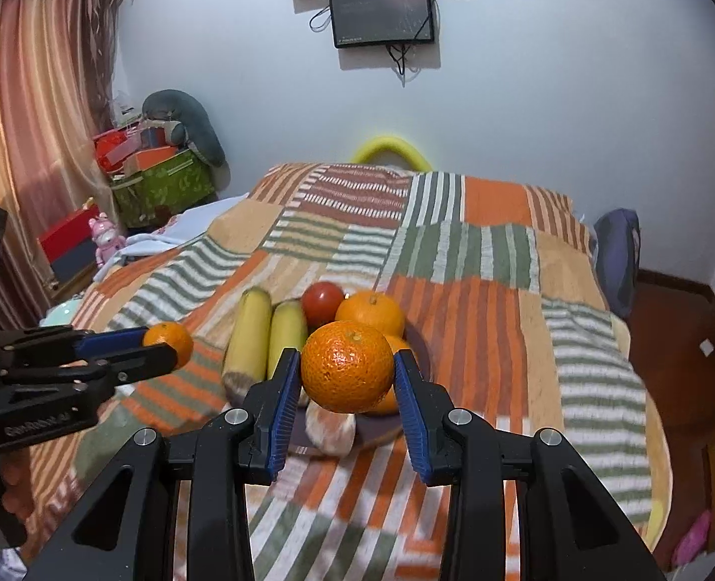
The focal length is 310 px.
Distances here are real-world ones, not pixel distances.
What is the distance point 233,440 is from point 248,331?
20.5 centimetres

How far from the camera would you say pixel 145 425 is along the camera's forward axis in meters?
0.227

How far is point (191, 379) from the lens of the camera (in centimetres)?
27.0

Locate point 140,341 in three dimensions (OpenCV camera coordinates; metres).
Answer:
(-0.139, 0.034, 0.160)

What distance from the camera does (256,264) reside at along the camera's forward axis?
43.1 cm

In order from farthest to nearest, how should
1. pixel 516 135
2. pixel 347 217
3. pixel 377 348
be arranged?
pixel 516 135, pixel 347 217, pixel 377 348

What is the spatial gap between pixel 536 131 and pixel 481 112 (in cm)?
23.9

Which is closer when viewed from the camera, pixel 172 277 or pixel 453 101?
pixel 172 277

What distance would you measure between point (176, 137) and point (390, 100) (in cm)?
106.8

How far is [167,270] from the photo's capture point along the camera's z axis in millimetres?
384

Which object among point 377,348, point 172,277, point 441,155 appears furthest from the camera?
point 441,155

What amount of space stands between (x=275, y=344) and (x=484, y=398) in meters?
0.189

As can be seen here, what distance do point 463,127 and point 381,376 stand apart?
1257 millimetres

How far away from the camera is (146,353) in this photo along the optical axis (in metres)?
0.137

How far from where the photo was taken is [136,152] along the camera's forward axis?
1155 millimetres

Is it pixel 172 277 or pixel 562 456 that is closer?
pixel 562 456

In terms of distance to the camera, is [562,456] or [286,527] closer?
[562,456]

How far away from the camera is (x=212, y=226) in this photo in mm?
479

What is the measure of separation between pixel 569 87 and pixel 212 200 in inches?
75.06

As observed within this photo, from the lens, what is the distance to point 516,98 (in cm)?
91.9

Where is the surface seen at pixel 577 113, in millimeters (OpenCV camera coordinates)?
(892, -696, 847)

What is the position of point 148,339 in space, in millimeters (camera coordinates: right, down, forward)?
(-127, 31, 156)

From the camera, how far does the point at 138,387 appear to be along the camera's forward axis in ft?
0.864
